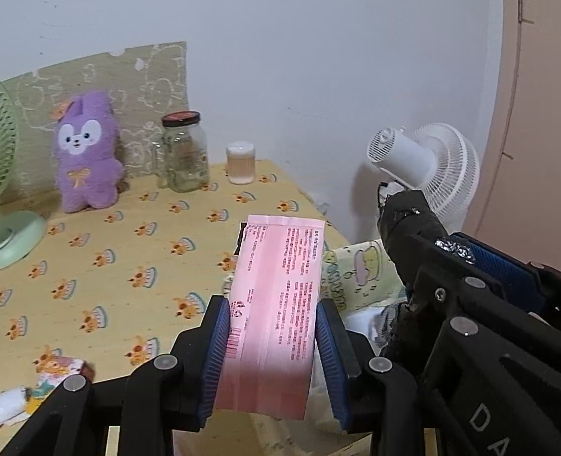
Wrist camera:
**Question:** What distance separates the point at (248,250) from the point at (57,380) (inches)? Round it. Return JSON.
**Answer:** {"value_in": 9}

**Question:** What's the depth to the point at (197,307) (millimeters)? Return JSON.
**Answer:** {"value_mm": 326}

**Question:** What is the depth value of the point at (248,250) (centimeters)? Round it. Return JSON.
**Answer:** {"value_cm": 14}

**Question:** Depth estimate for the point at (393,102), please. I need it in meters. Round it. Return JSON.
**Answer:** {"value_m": 0.76}

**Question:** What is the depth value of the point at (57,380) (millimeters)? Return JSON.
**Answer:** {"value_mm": 199}

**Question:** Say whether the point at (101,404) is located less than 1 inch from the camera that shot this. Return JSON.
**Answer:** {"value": false}

